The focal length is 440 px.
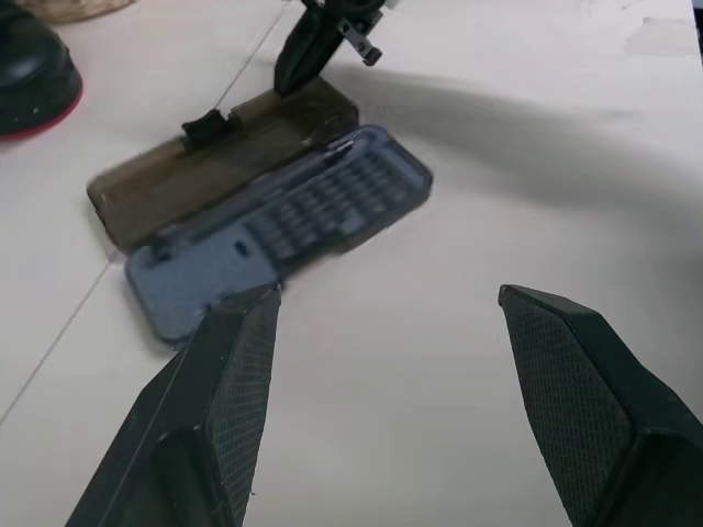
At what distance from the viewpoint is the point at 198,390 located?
6.2cm

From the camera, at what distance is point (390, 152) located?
1.027 feet

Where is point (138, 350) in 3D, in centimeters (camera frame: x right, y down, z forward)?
(-12.9, 5.2, 25.9)

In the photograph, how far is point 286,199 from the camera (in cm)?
30.2

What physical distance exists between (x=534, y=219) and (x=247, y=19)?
361 millimetres

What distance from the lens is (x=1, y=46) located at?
0.351 metres

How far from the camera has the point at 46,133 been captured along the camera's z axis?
0.384 metres

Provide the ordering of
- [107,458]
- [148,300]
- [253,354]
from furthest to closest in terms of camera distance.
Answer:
1. [148,300]
2. [253,354]
3. [107,458]

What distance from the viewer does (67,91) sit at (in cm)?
38.2

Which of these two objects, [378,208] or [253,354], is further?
[378,208]

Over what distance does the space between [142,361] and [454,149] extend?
9.96 inches

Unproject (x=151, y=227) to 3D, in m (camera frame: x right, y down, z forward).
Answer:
(-0.140, -0.026, 0.300)

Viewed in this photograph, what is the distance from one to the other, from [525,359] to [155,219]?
0.281 m

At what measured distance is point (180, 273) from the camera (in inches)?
10.92

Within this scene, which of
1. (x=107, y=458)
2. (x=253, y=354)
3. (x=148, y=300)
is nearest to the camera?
(x=107, y=458)

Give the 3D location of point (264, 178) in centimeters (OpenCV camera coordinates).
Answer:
(-6.4, -6.3, 31.4)

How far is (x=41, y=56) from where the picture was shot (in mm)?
362

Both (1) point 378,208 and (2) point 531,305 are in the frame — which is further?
(1) point 378,208

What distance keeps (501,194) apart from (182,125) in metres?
0.247

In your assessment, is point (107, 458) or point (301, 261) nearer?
point (107, 458)

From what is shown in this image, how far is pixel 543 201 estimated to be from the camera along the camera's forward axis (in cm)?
28.7

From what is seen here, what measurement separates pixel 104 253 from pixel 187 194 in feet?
0.228

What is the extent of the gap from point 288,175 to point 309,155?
23 mm
